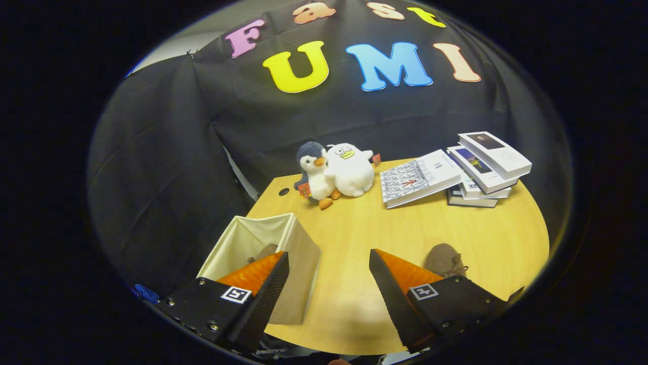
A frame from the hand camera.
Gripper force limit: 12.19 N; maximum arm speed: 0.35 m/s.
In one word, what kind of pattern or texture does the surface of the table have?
Woodgrain

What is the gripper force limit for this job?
12.19 N

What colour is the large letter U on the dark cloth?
Yellow

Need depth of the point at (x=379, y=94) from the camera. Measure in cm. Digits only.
59.3

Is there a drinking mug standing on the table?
No, there is no mug on the table.

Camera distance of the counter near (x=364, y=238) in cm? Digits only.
41.3

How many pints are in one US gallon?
8 pints

